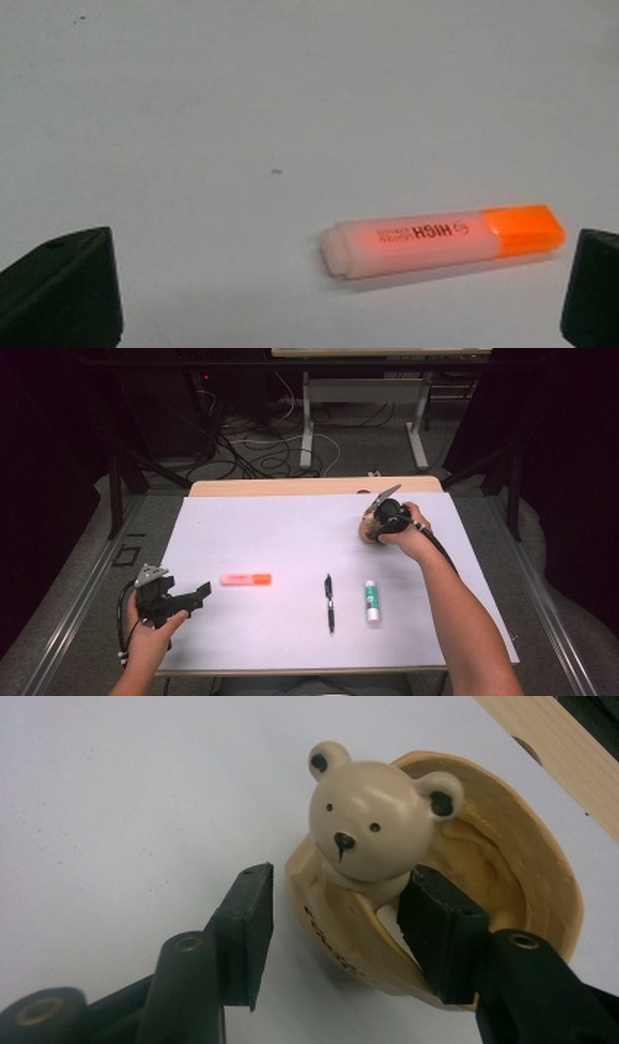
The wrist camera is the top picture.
**For a two-finger grasp, how wide is the highlighter @ x=446, y=240 in metres? Tell me briefly.**
The true width of the highlighter @ x=446, y=240 is 0.023 meters.

